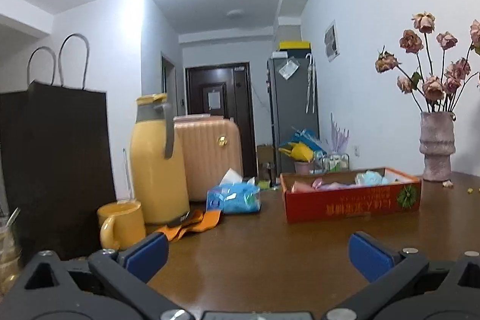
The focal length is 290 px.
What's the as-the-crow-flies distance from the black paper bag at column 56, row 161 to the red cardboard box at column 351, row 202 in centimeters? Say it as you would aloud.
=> Fifty-nine centimetres
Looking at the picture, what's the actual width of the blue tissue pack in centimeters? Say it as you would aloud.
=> Eight centimetres
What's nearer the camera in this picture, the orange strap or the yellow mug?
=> The yellow mug
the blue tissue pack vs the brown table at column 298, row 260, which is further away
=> The blue tissue pack
